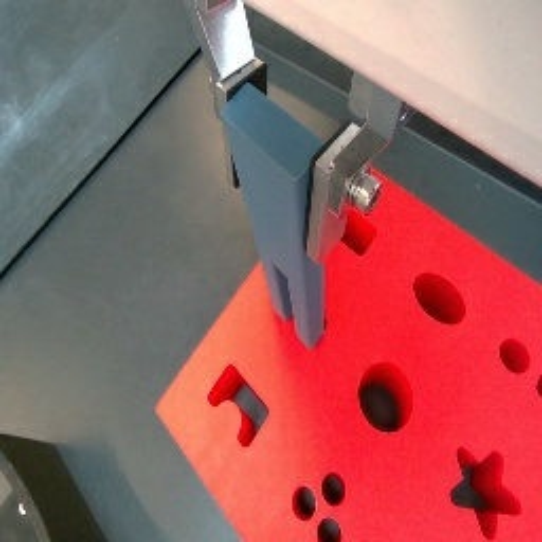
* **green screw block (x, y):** Not in frame.
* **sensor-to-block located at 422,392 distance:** 21.7 centimetres.
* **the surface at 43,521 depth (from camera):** 22.1 centimetres.
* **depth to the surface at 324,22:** 8.4 centimetres.
